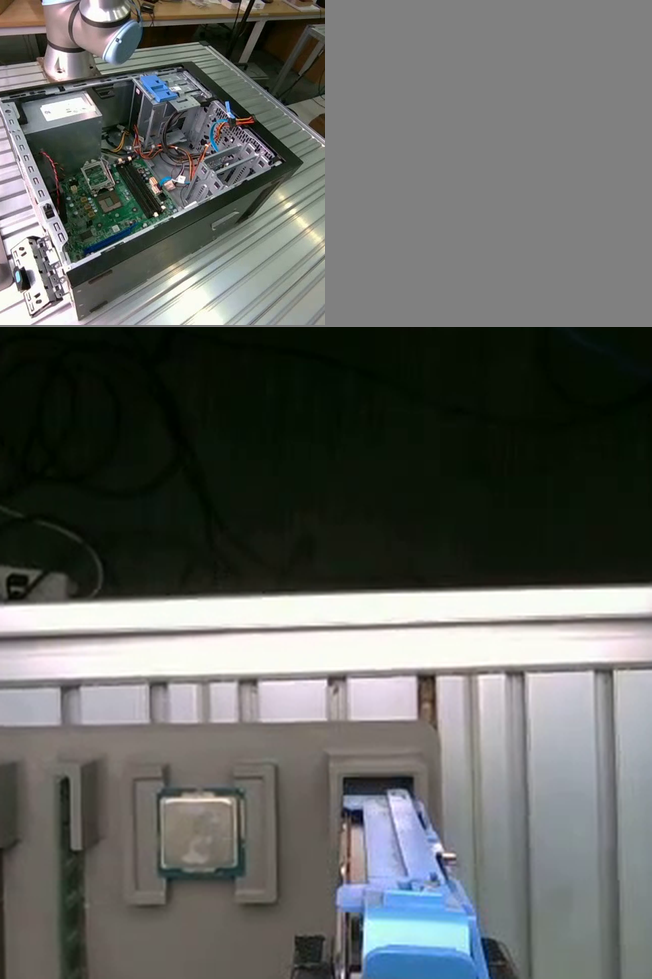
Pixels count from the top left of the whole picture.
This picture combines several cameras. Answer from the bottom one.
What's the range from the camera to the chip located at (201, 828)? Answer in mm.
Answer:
The depth is 337 mm.
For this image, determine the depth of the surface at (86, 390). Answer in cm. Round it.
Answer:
The depth is 123 cm.
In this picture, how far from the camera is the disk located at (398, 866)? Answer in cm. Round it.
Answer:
Estimated at 16 cm.
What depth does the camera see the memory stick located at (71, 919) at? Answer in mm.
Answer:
Its depth is about 339 mm.
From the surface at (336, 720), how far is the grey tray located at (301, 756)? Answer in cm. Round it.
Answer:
Just about 2 cm.
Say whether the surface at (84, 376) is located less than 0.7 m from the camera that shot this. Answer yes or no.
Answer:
no
